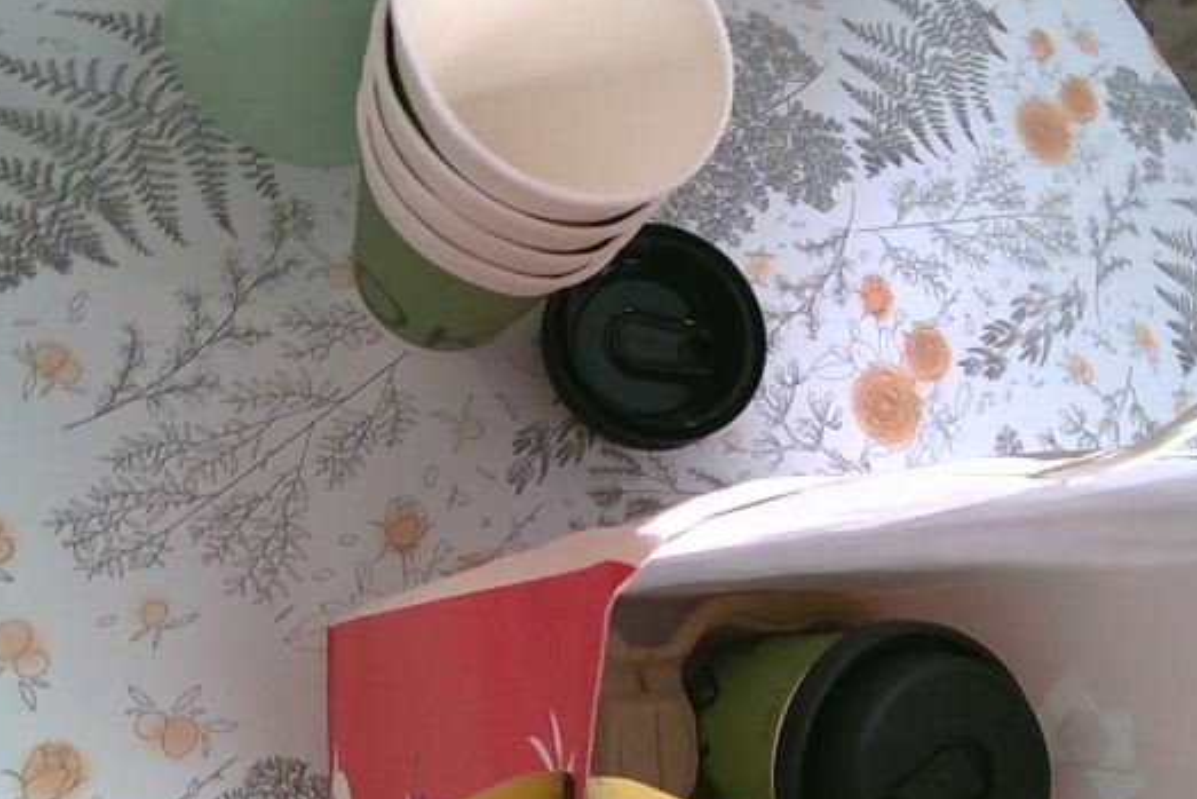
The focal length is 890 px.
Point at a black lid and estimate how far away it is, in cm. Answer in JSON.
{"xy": [653, 344], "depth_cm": 36.7}
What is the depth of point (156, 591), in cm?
30.3
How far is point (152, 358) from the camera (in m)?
0.316
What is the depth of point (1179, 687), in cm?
24.1
